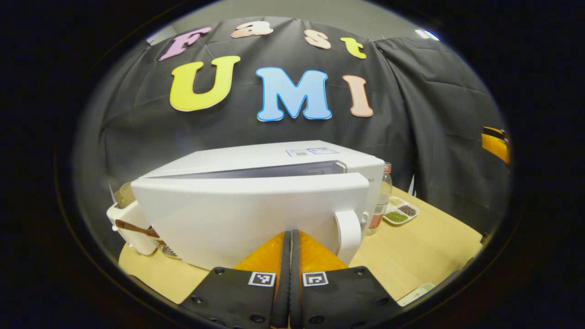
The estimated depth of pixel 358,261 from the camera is 26 cm.
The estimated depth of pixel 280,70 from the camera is 57 cm.
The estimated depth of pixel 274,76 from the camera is 57 cm.
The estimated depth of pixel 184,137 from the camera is 51 cm.
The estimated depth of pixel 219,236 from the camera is 14 cm.
